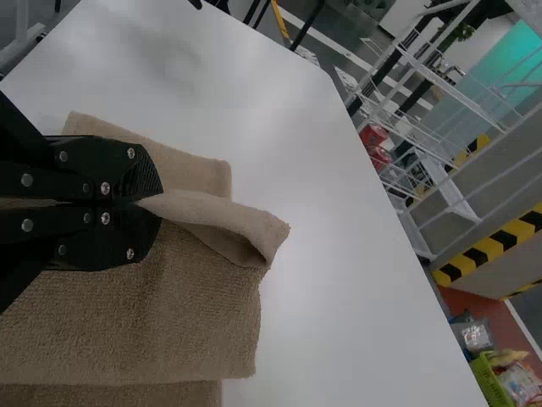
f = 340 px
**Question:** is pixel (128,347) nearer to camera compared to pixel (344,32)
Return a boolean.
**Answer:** True

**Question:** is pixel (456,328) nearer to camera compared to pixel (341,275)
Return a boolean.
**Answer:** False

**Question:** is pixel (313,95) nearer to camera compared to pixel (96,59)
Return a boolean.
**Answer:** False

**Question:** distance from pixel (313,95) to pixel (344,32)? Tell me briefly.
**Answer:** approx 665.4 centimetres

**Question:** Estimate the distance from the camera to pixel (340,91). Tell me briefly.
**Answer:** I'd say 407.4 centimetres.

